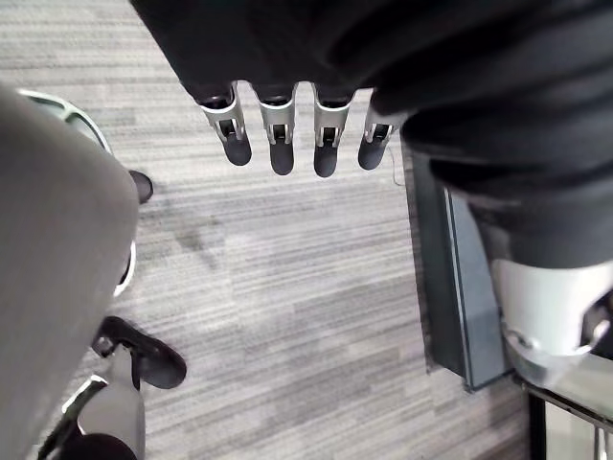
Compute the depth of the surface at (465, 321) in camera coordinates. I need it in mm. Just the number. 610
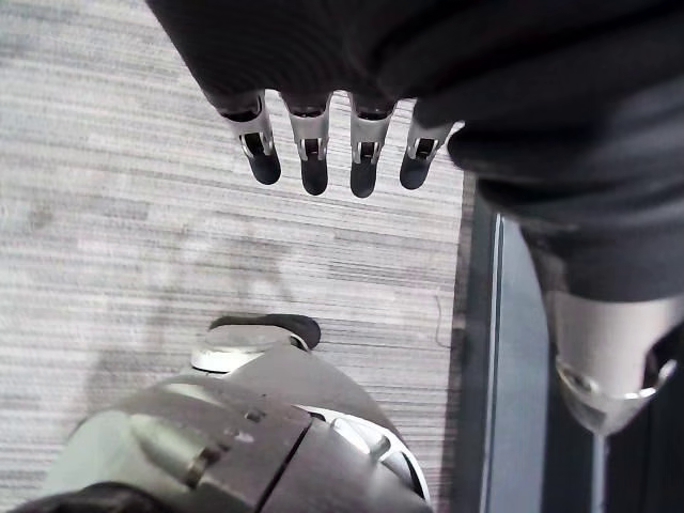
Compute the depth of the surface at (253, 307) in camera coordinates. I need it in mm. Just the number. 567
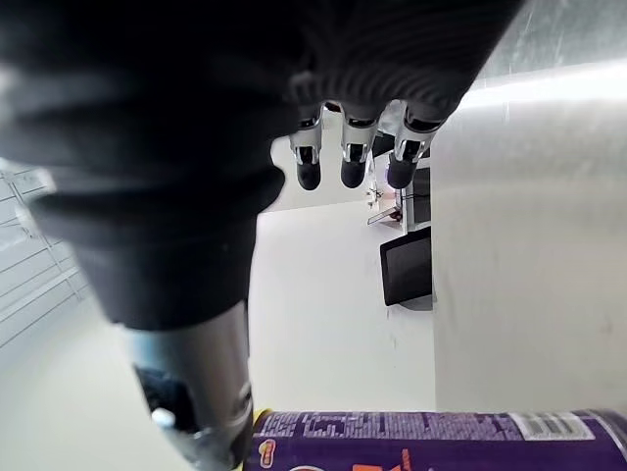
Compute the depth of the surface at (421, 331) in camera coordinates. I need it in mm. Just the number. 1021
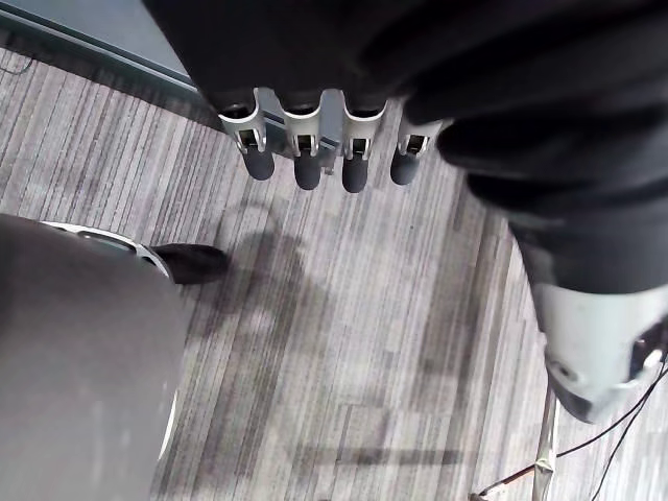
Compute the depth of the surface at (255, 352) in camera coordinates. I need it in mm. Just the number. 588
